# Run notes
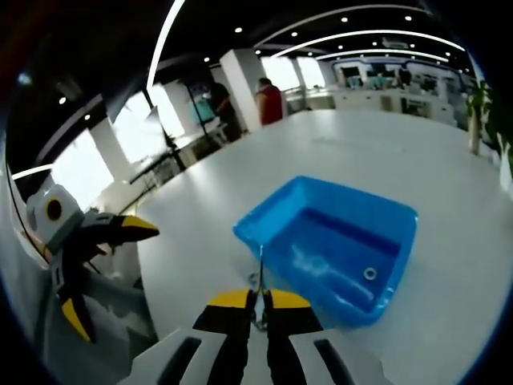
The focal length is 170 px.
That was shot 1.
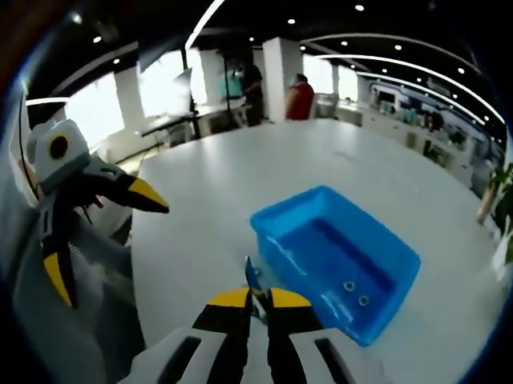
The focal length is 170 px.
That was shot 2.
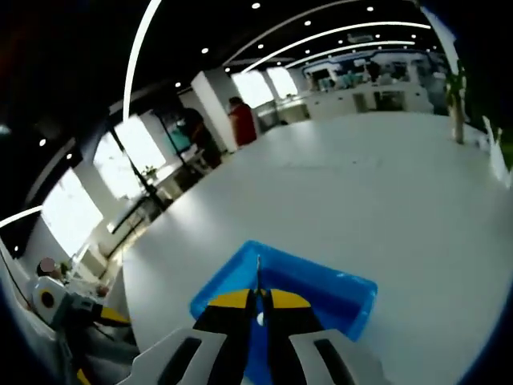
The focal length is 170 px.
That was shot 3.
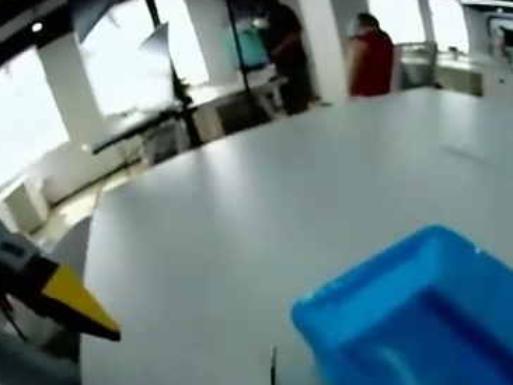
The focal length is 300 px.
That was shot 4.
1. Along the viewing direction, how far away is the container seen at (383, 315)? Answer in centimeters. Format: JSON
{"result_cm": 17.5}
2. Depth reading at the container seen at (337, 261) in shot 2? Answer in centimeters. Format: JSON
{"result_cm": 18.7}
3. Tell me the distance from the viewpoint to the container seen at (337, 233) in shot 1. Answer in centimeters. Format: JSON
{"result_cm": 19.6}
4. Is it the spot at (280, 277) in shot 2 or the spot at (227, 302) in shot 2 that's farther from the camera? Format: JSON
{"result": "spot at (280, 277) in shot 2"}
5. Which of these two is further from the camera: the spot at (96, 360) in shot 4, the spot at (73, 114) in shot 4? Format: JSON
{"result": "spot at (73, 114) in shot 4"}
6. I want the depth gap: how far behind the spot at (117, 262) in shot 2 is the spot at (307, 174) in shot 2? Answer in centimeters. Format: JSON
{"result_cm": 18.8}
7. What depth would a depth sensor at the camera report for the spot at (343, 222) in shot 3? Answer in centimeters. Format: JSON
{"result_cm": 24.1}
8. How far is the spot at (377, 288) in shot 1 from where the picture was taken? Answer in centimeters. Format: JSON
{"result_cm": 12.2}
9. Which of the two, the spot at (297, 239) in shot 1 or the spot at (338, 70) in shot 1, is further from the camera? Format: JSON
{"result": "spot at (338, 70) in shot 1"}
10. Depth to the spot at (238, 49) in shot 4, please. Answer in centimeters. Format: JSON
{"result_cm": 171.5}
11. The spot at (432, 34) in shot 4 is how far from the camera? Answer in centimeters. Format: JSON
{"result_cm": 397.7}
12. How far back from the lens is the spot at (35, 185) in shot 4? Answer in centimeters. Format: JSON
{"result_cm": 320.9}
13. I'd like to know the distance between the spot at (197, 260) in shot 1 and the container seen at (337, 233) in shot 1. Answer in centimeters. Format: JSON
{"result_cm": 20.4}
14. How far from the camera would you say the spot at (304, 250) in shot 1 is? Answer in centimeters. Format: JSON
{"result_cm": 19.4}
